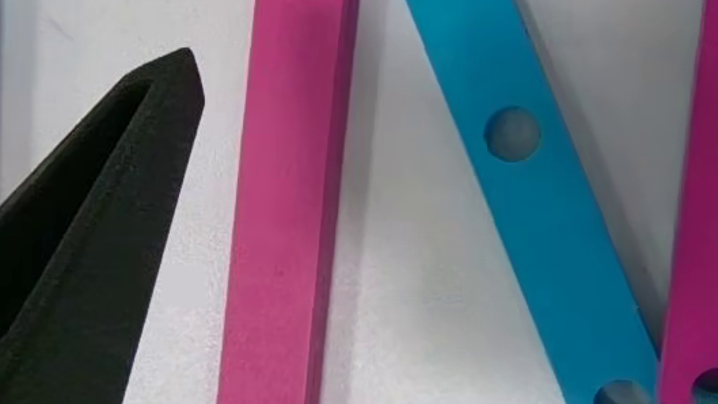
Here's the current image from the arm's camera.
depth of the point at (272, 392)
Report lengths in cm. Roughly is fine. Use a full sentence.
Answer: Relative to the camera, the point at (272, 392) sits at a depth of 17 cm.
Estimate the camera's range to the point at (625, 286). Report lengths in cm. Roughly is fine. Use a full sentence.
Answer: The point at (625, 286) lies at roughly 15 cm from the camera.
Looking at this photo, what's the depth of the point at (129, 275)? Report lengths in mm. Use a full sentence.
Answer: The distance between the lens and the point at (129, 275) is 106 mm.
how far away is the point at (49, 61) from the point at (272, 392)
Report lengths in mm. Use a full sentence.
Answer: The segment joining the point at (272, 392) and the point at (49, 61) has a length of 82 mm.
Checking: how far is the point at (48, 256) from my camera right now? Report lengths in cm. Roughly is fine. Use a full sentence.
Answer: From the lens, the point at (48, 256) is about 10 cm away.
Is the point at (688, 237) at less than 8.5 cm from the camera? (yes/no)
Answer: no
